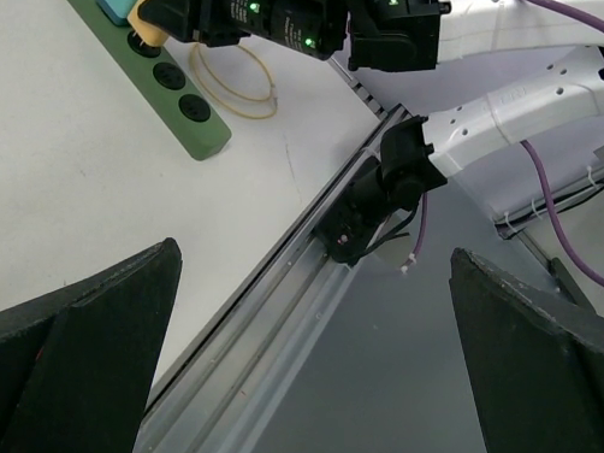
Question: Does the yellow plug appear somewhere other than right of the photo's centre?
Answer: yes

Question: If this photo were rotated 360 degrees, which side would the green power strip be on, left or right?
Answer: left

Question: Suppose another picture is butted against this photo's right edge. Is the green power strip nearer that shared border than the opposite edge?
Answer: no

